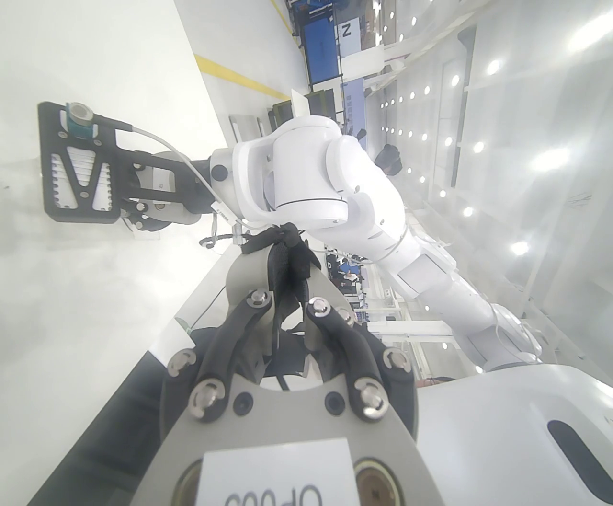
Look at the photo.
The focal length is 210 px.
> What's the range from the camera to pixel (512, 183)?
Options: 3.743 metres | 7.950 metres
3.743 metres
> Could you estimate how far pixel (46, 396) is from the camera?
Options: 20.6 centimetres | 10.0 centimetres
20.6 centimetres
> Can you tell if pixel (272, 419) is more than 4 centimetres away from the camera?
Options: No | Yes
Yes
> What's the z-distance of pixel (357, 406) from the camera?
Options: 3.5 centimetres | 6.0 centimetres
6.0 centimetres
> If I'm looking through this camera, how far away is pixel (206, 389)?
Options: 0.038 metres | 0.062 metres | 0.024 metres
0.062 metres
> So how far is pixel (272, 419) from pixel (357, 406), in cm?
2.4 centimetres
